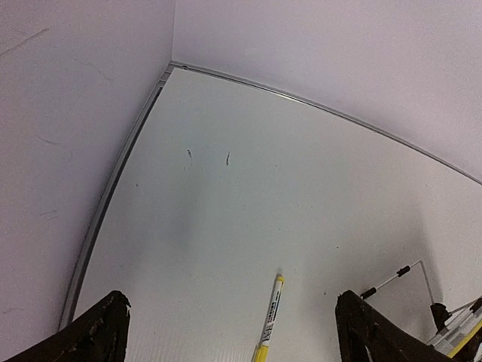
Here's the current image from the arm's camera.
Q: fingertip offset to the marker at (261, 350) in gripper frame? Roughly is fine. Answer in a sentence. It needs 35 millimeters to the right, 243 millimeters down and 97 millimeters forward.
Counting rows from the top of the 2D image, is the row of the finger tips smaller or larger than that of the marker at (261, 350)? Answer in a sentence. The row number is smaller for the finger tips.
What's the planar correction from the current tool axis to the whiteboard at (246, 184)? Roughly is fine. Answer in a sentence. The sideways and vertical offset from the gripper's axis to the whiteboard at (246, 184) is 17 millimeters to the right and 97 millimeters down.
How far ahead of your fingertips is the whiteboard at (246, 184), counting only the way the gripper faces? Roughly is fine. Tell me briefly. 296 millimeters in the pointing direction.
